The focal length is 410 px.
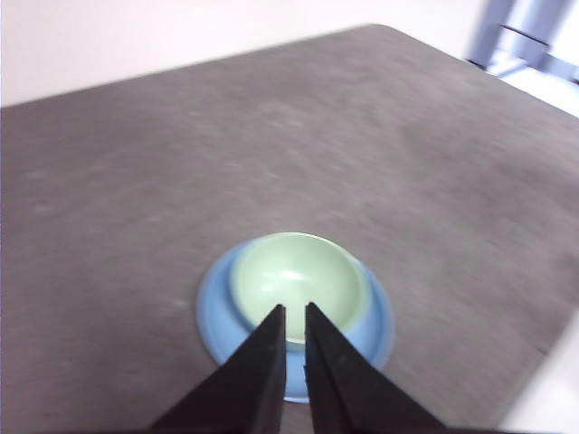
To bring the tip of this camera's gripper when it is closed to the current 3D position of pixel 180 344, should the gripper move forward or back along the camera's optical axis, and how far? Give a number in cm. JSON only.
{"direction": "forward", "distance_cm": 29.5}

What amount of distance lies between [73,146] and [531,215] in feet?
2.291

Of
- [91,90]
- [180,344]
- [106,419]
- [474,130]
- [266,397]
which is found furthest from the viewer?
[474,130]

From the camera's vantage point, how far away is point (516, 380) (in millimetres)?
433

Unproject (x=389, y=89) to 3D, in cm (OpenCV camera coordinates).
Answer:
(19.8, -27.4, 87.6)

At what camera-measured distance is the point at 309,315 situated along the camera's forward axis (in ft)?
0.362

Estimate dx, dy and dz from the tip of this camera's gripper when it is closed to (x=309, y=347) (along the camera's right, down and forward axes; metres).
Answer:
(0.002, 0.003, -0.019)

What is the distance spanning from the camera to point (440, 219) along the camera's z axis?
0.598 m

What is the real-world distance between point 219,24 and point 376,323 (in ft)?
2.253

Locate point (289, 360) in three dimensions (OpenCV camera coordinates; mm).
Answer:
(-7, 145, 418)

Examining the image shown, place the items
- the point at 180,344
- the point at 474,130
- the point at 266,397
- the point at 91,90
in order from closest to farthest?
the point at 266,397
the point at 180,344
the point at 91,90
the point at 474,130

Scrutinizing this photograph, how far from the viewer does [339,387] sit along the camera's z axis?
3.04 inches

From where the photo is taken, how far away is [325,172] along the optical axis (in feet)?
2.124

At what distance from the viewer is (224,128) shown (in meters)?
0.701

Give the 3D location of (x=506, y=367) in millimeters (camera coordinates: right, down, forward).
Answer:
(224, 161, 442)

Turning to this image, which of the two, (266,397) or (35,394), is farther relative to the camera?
(35,394)

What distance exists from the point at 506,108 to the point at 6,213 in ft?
2.980

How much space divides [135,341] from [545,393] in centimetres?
42.3

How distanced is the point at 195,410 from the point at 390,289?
449 millimetres

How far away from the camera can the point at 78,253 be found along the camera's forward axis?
48.3 centimetres

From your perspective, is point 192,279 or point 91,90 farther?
point 91,90

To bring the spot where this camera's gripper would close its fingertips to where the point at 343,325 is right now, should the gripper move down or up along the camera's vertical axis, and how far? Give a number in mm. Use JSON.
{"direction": "down", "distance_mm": 82}

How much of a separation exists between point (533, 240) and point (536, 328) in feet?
0.513

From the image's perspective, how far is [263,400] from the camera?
0.273ft

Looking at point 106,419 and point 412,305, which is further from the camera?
point 412,305

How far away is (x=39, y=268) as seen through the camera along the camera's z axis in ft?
1.523

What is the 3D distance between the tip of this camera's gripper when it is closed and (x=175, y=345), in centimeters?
33.4
